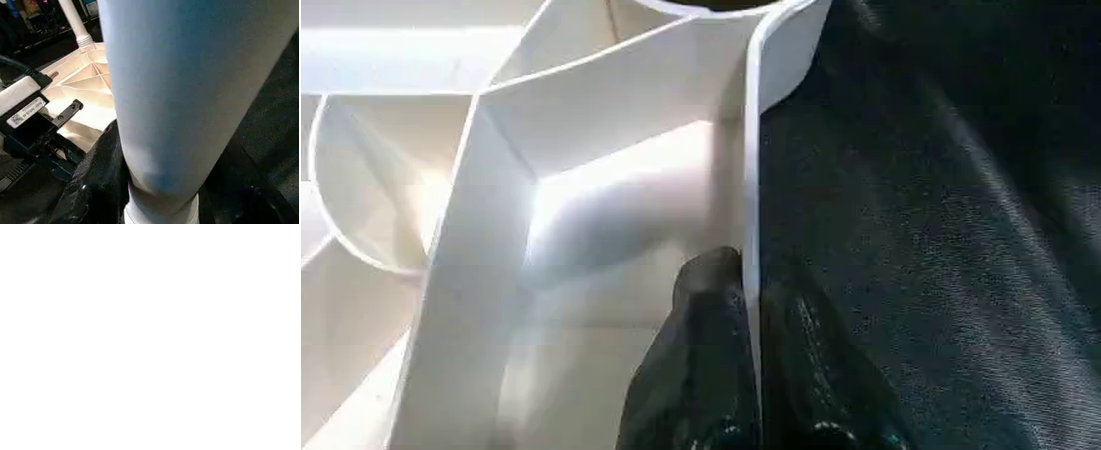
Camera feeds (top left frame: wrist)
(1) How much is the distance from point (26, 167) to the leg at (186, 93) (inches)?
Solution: The leg at (186, 93) lies at a distance from point (26, 167) of about 9.6 in.
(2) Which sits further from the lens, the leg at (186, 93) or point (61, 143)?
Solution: In terms of distance to the camera, between point (61, 143) and the leg at (186, 93) the larger belongs to point (61, 143).
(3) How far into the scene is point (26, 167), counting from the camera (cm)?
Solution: The distance between the lens and point (26, 167) is 21.8 cm.
